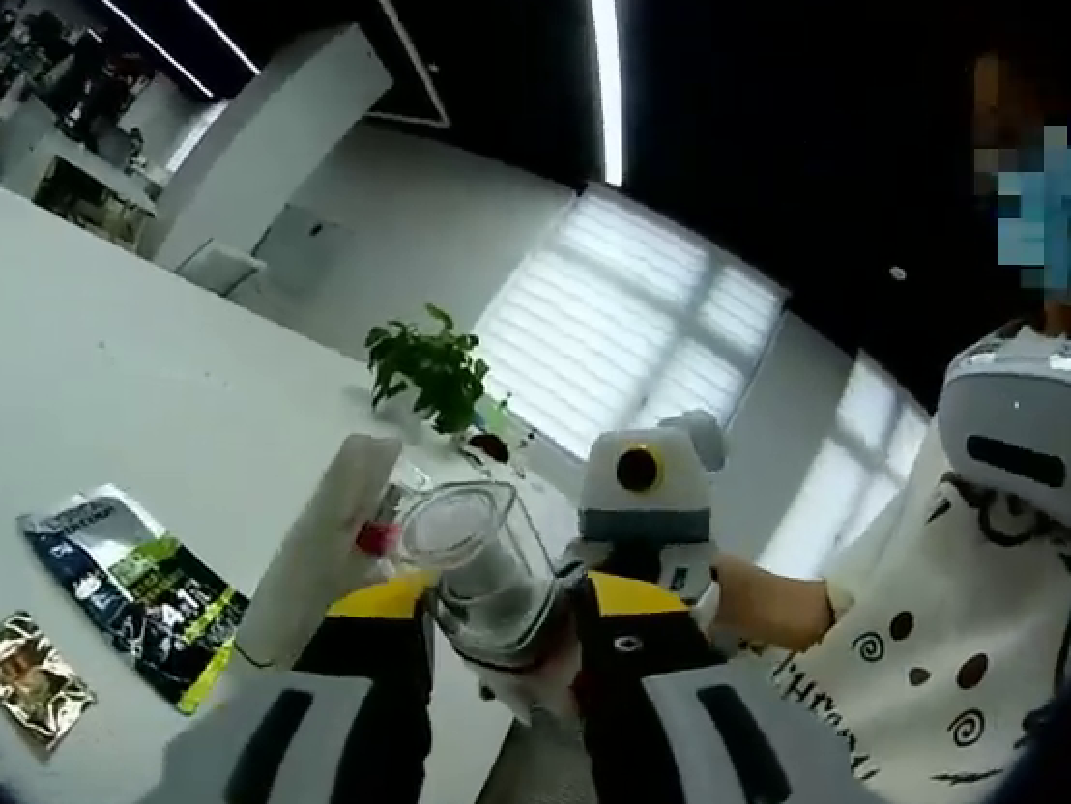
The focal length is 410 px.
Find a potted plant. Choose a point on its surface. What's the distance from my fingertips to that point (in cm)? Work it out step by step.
Where the fingertips would meet: at (496, 549), depth ≈ 12.4 cm
Potted plant: at (432, 368), depth ≈ 102.8 cm
Ahead = object depth - fingertip depth = 102.8 - 12.4 = 90.4 cm
Right of the fingertips ≈ -18.0 cm
Down from the fingertips ≈ -11.0 cm
Total distance = sqrt(ahead^2 + right^2 + down^2) = sqrt(90.4^2 + (-18.0)^2 + (-11.0)^2) = 92.8 cm
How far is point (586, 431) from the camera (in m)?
2.519
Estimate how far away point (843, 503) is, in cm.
211.9
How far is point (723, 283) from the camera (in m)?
2.538
